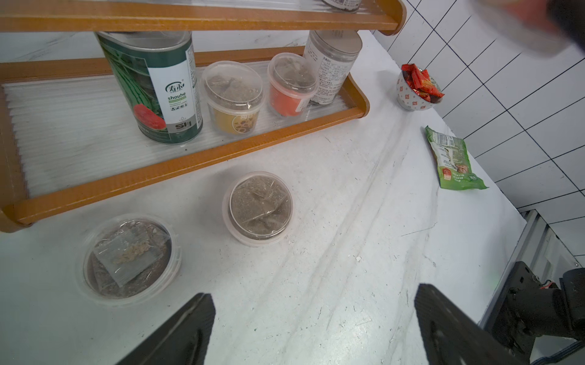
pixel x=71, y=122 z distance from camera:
9.5in
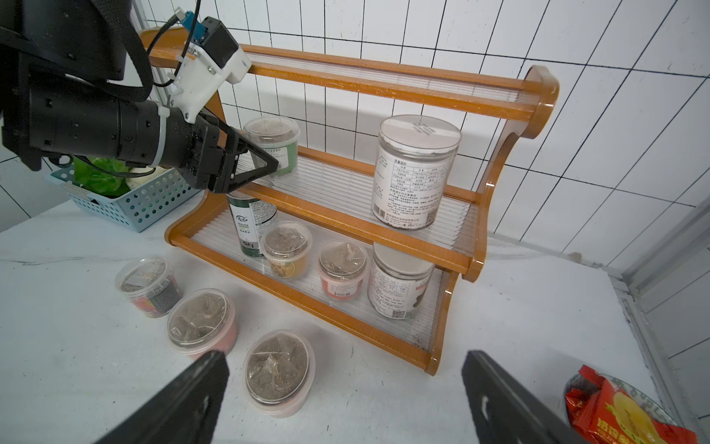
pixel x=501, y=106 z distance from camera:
8.1in
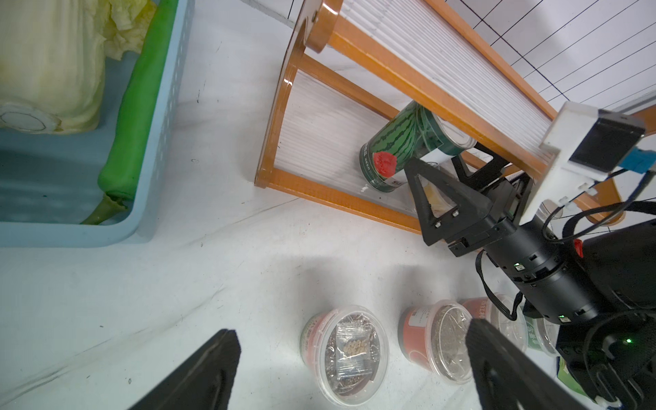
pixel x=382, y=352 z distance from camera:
8.0in
